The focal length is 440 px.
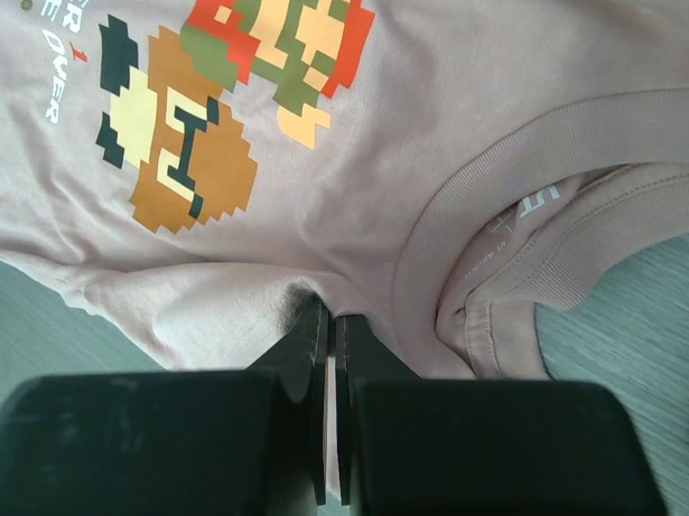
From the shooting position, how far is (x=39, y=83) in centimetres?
27.3

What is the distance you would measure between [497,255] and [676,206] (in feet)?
0.18

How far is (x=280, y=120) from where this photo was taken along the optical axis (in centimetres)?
19.6

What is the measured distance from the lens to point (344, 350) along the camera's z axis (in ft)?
0.32

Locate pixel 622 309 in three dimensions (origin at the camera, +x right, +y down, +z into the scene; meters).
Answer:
(0.103, 0.019, 0.161)

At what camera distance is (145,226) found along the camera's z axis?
0.850 ft

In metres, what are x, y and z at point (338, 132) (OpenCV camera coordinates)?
(-0.002, -0.052, 0.179)

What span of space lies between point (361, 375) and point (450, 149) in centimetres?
11.1

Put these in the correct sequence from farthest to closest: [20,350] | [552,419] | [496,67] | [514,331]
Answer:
[20,350] → [514,331] → [496,67] → [552,419]

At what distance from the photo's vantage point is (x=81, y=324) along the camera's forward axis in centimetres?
34.5

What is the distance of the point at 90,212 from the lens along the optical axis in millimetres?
279

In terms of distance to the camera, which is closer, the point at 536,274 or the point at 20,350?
the point at 536,274

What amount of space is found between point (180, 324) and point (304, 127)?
11.4 centimetres

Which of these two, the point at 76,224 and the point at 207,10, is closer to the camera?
the point at 207,10

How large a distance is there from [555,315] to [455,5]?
120 mm

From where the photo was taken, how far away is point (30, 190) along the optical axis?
30.0cm

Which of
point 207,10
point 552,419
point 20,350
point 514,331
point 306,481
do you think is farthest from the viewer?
point 20,350

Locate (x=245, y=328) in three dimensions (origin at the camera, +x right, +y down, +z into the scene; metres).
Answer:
(-0.043, 0.030, 0.190)

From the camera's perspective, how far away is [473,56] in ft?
0.49

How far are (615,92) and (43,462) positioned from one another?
16.1 centimetres

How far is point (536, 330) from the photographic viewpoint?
177 millimetres

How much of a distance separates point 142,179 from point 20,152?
0.369 feet
